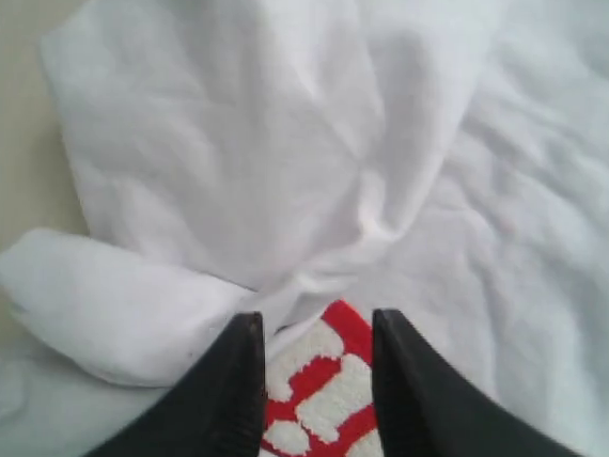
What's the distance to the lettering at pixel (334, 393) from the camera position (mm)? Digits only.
212

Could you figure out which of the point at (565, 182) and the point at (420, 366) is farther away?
point at (565, 182)

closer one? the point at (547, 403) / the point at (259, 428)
point at (259, 428)

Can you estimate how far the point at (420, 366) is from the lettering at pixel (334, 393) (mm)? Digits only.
129

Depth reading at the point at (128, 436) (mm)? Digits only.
73

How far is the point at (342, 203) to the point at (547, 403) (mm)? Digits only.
98

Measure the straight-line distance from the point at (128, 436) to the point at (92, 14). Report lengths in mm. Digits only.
159

